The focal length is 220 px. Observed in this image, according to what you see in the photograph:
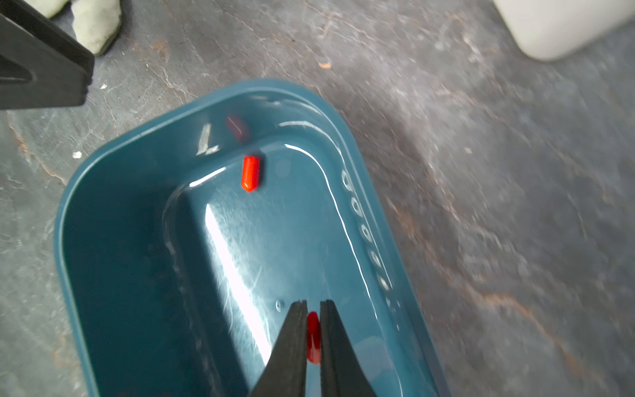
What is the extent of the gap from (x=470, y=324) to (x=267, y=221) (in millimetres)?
160

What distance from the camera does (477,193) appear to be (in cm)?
15.8

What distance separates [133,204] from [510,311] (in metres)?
0.269

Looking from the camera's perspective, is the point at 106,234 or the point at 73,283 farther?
the point at 106,234

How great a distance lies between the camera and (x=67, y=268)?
0.115 m

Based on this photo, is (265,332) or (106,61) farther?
(106,61)

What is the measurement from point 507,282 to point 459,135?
0.333 ft

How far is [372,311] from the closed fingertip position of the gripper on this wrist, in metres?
0.081

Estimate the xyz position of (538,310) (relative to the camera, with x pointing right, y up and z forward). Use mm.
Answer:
(154, -75, 152)

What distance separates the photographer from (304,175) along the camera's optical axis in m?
0.166

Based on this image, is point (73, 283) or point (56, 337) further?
point (56, 337)

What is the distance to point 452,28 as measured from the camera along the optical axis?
0.162 m

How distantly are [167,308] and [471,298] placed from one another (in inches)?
8.61

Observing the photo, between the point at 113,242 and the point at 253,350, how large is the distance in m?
0.117

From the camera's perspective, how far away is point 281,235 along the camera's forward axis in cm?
16.7

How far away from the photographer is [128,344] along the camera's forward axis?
132 mm

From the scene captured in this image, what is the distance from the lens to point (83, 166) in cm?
11.8

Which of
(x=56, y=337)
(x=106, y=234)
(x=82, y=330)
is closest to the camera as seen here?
(x=82, y=330)

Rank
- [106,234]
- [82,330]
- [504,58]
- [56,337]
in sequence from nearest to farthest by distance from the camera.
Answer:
[82,330]
[106,234]
[504,58]
[56,337]

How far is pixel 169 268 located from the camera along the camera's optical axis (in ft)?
0.565

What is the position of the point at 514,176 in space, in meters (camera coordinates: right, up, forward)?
(0.141, 0.010, 0.155)

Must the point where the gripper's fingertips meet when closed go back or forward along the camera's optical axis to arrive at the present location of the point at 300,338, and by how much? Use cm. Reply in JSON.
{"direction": "back", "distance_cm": 2.3}

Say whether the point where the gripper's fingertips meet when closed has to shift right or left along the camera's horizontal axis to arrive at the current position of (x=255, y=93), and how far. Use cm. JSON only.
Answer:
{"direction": "left", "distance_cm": 2.9}

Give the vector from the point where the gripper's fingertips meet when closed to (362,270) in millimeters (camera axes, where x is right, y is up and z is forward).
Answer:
(35, -2, 65)

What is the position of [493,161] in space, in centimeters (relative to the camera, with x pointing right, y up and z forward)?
(12.8, 2.0, 15.7)

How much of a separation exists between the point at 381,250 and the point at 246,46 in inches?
6.90

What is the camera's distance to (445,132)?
0.528ft
